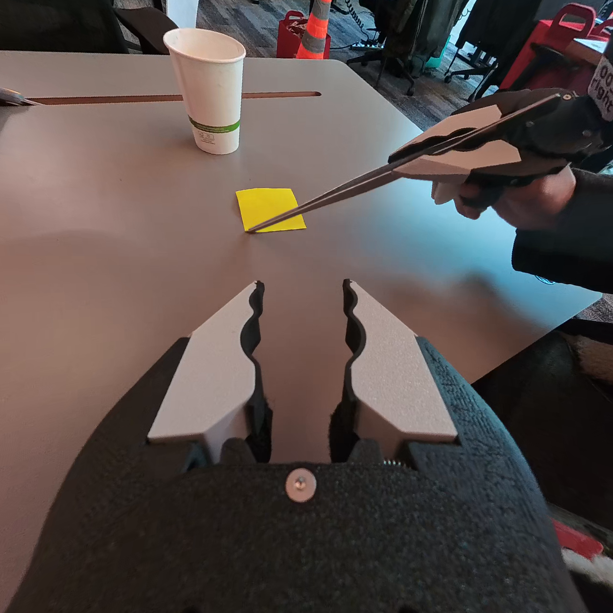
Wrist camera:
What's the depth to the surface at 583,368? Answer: Roughly 29.4 centimeters from the viewpoint.
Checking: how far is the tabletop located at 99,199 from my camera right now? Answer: The tabletop located at 99,199 sits about 29.9 centimeters away.
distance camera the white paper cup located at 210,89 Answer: 30.3 centimeters from the camera.
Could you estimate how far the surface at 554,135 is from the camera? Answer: Maybe 21.3 centimeters.
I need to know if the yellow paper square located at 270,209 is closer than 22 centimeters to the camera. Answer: No
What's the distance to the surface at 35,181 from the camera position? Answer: It's roughly 29.6 centimeters from the lens.
